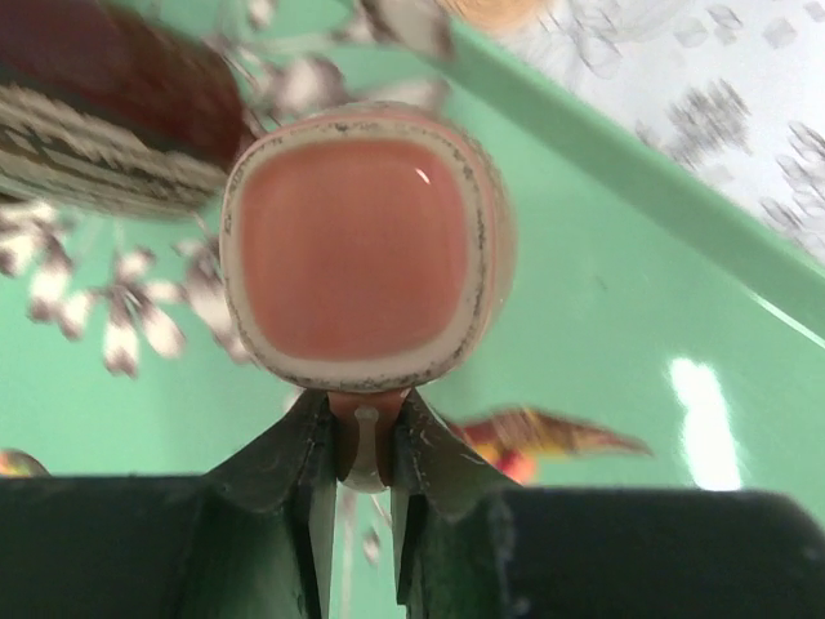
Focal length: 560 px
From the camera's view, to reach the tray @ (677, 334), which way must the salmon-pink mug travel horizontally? Right
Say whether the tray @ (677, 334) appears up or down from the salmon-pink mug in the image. Down
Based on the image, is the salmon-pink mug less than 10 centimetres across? Yes
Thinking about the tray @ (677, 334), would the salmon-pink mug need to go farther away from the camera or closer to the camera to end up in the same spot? Farther
